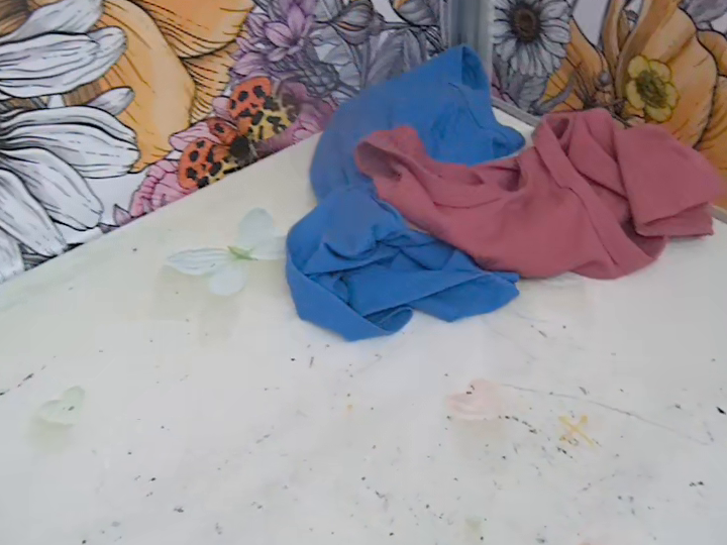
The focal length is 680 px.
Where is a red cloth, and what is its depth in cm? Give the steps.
Position in the image: (584, 205)
Edges: (400, 212), (724, 183)
Span in pixels = sqrt((724 - 400)**2 + (212 - 183)**2) = 325 px
Actual span ~ 26.1 cm
Depth = focal length * actual span / span in pixels = 680 * 26.1 / 325 = 54.6 cm
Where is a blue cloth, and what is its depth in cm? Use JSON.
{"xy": [369, 268], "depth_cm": 54.2}
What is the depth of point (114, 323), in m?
0.562
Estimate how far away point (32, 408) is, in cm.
50.5
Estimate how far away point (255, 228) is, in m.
0.642
